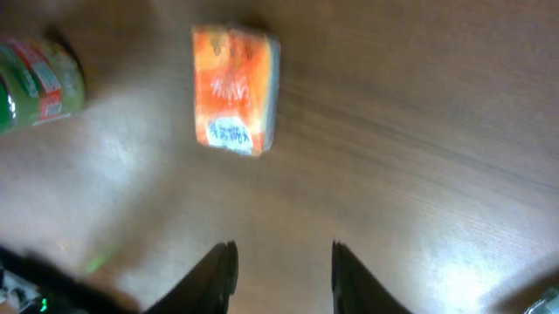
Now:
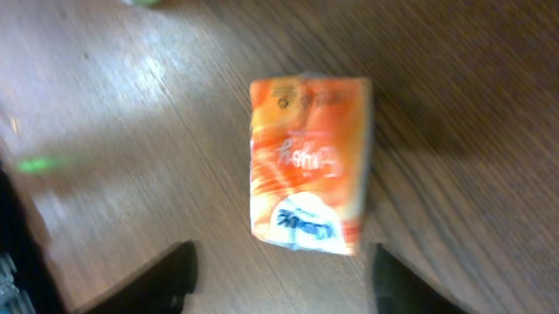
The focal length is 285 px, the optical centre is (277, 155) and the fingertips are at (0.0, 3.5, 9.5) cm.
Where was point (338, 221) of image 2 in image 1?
[250, 132]
